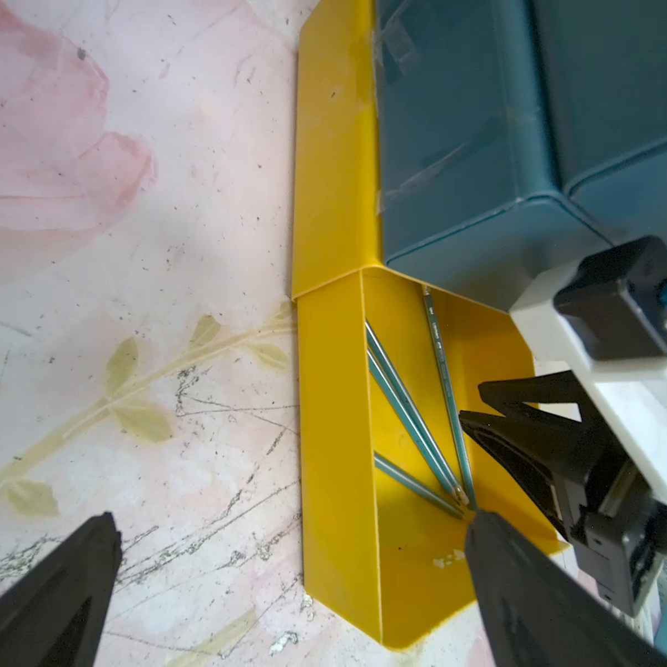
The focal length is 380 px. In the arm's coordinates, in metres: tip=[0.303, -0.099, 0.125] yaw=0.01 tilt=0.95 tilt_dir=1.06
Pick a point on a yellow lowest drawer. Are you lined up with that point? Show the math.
Yellow lowest drawer: pixel (403, 557)
Spot straight below the gripper: (164, 499)
Offset right in the image: about 0.156 m
Offset up in the image: about -0.041 m
Image right, in the arm's axes = (cos(yaw), sin(yaw)) = (cos(0.01), sin(0.01)) = (1.000, 0.010)
Image up, in the arm's axes = (-sin(yaw), cos(yaw)) = (-0.010, 1.000)
Move = offset right * image right + offset up * image up = 0.156 * (1.000, 0.010) + (-0.041) * (-0.010, 1.000) = (0.156, -0.039) m
Target = tip + move = (0.303, -0.099) + (0.156, -0.039) = (0.459, -0.138) m
Length of the move = sqrt(0.156^2 + (-0.039)^2) = 0.161 m
Lined up (within 0.02 m)? 0.161 >= 0.02, so no
